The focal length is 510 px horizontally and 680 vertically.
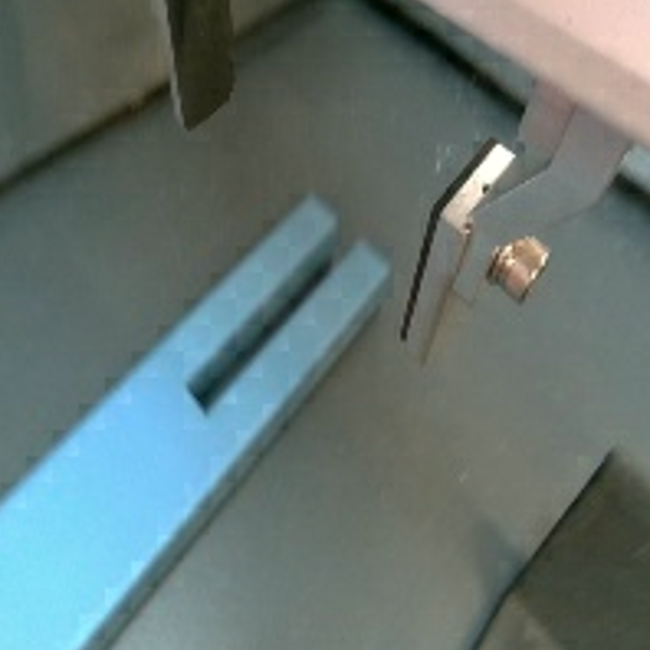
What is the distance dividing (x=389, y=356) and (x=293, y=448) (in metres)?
0.04

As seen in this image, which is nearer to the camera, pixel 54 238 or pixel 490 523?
pixel 490 523

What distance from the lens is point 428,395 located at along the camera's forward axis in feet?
0.60

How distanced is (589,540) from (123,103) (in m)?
0.21

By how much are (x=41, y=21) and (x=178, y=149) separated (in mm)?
67

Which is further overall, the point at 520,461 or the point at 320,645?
the point at 520,461

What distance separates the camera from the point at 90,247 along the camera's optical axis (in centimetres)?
19.3

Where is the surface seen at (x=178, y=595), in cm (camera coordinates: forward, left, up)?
(14.5, 4.2, -5.8)

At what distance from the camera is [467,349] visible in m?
0.19

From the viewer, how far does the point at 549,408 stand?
187 millimetres

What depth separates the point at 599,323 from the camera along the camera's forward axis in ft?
0.67

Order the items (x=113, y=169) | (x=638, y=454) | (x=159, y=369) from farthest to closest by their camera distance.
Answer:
(x=113, y=169)
(x=638, y=454)
(x=159, y=369)

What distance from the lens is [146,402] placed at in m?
0.15

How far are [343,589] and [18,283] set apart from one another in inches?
5.60

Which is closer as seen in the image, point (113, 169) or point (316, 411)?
point (316, 411)

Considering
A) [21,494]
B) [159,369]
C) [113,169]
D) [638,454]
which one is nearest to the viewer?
[21,494]

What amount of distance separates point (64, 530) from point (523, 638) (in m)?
0.13

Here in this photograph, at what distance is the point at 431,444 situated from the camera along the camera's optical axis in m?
0.17

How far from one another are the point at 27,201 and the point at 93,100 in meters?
0.04

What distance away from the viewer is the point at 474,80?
26.2 cm

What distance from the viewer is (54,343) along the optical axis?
0.17 meters

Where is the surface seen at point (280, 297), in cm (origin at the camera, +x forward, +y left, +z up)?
(18.2, 1.6, 0.8)

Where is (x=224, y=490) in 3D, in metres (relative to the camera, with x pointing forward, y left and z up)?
(0.153, 0.030, -0.037)
